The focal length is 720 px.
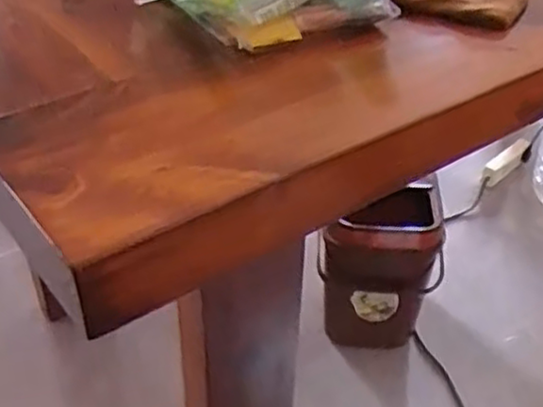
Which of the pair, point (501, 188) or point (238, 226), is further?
point (501, 188)

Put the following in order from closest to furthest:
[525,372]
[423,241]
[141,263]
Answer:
[141,263] < [423,241] < [525,372]

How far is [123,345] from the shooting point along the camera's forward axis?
130.1 cm

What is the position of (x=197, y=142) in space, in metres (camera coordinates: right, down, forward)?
(-0.055, -0.046, 0.542)

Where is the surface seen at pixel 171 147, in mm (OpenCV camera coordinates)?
(-74, -42, 537)

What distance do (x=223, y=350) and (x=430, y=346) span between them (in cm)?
64.0

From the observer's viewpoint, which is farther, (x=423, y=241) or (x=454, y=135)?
(x=423, y=241)

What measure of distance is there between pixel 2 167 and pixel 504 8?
50.8 centimetres

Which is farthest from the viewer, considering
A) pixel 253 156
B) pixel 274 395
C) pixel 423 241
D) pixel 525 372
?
pixel 525 372

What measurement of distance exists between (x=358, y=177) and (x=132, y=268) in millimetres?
188

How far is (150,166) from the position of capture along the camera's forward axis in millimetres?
519

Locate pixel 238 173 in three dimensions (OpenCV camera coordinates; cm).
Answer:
(-2.3, -2.1, 50.7)

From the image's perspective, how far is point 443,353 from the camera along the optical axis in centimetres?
128.6

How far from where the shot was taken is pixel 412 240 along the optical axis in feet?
3.658

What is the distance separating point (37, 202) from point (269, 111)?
20.2 centimetres

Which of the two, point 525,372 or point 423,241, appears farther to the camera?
point 525,372

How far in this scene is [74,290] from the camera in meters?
0.450

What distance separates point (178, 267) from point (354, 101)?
0.227 meters

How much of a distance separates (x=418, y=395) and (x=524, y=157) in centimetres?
76.4

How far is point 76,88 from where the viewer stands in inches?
23.67

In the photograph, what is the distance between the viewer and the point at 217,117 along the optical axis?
56.9 cm

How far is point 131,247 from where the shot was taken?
0.453m

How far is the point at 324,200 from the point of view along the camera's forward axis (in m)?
0.534
